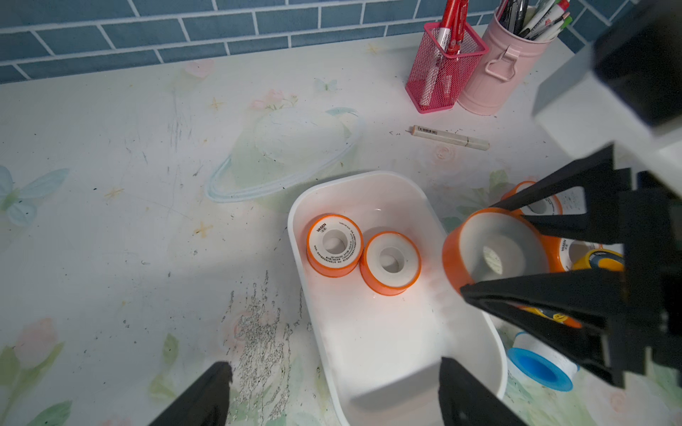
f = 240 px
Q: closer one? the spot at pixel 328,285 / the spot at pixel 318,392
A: The spot at pixel 318,392 is nearer the lens.
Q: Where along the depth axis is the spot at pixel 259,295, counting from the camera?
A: Somewhere near 29.0 centimetres.
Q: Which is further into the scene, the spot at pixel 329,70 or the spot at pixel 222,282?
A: Looks like the spot at pixel 329,70.
